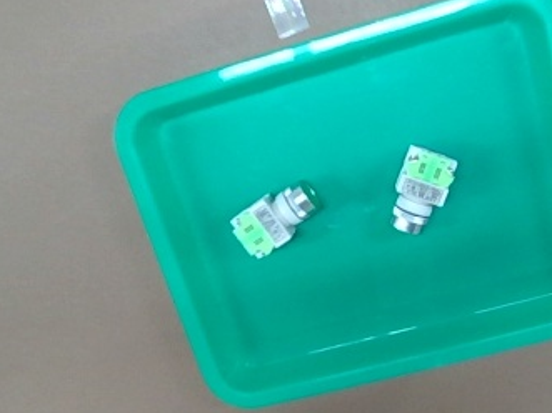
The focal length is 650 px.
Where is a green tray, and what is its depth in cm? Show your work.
Location: (467, 77)
Edge pixels: (327, 37), (422, 369)
Span in pixels = sqrt((422 - 327)^2 + (369 - 37)^2) = 345 px
Physical span ≈ 26.5 cm
Distance = focal length * physical span / span in pixels = 650 * 26.5 / 345 = 49.9 cm
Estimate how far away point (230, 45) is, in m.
0.480
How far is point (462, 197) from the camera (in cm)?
50.7
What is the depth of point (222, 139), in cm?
49.9
